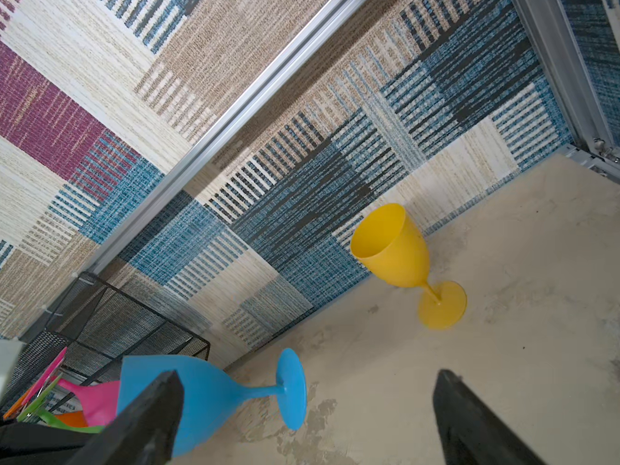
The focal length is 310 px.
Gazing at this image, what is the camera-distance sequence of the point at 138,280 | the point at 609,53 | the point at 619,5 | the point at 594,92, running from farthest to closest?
1. the point at 138,280
2. the point at 594,92
3. the point at 609,53
4. the point at 619,5

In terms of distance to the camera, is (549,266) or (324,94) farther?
(324,94)

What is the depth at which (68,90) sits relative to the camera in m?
0.45

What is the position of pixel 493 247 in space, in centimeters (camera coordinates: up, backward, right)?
(-2.0, -46.9, 27.2)

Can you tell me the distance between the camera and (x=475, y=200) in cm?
56.8

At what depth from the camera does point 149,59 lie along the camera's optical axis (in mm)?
437

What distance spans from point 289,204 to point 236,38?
267 mm

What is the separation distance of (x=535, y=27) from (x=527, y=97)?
0.10m

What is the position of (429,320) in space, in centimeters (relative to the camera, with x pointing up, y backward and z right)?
(-12.0, -47.2, 17.6)

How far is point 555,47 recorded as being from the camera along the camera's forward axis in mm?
417

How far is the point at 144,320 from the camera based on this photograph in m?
0.73

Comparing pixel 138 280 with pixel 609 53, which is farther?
pixel 138 280

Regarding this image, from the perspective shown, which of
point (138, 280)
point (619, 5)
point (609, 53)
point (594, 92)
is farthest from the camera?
point (138, 280)

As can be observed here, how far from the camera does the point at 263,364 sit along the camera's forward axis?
685mm

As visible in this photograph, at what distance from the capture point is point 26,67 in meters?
0.43

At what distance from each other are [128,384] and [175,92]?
1.256 feet

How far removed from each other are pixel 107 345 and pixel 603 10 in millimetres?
1049

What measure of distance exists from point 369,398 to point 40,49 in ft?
2.16

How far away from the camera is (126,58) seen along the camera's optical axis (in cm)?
43.4

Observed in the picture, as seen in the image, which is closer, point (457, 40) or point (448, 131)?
point (457, 40)

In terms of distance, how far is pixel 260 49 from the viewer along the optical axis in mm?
437

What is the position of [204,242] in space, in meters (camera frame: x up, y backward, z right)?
(-0.018, -0.623, -0.211)

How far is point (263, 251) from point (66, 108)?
392 mm
